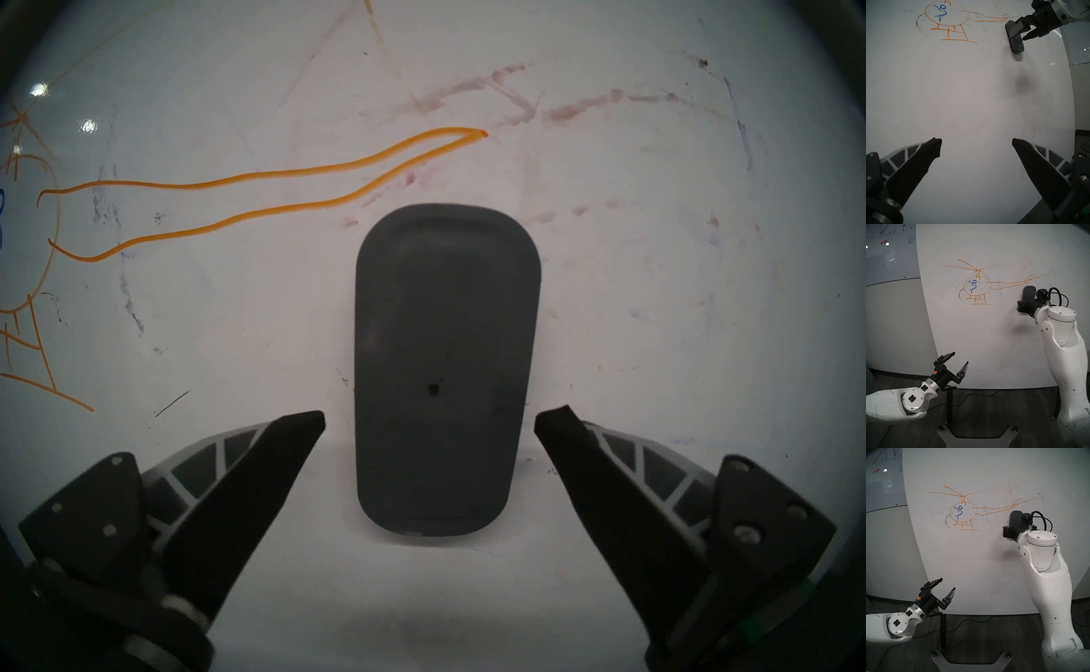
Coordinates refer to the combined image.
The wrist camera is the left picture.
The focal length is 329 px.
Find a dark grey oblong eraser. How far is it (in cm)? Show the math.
Position in the image: (445, 370)
Edge pixels: (354, 367), (529, 373)
Apparent size = √((529 − 354)² + (373 − 367)²) = 175 px
Real size ≈ 5.8 cm
Depth = focal length × real size ÷ apparent size = 329 × 5.8 ÷ 175 = 10.9 cm
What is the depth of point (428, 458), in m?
0.115
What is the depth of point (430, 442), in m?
0.113
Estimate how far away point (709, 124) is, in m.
0.108
